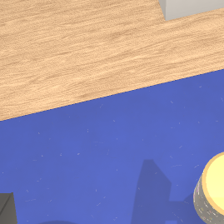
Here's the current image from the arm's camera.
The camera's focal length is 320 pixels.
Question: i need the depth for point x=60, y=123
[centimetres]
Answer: about 52.0 centimetres

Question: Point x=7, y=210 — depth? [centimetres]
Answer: about 13.2 centimetres

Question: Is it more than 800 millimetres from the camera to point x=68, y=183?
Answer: no

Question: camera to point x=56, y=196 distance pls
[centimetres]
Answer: about 47.2 centimetres

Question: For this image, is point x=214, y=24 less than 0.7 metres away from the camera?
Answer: no

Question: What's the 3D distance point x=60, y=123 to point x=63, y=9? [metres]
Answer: about 1.326 metres

